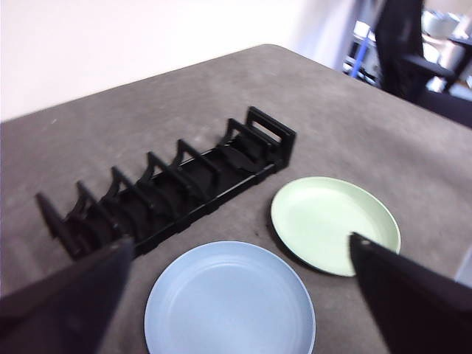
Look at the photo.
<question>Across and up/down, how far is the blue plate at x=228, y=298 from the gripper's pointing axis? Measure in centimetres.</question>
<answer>Go 1.7 cm left and 22.5 cm down.</answer>
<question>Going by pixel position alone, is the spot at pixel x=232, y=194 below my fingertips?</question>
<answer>No.</answer>
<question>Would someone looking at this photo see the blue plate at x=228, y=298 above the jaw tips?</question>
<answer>No.</answer>
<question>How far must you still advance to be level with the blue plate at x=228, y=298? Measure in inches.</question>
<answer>About 9.3 in.</answer>
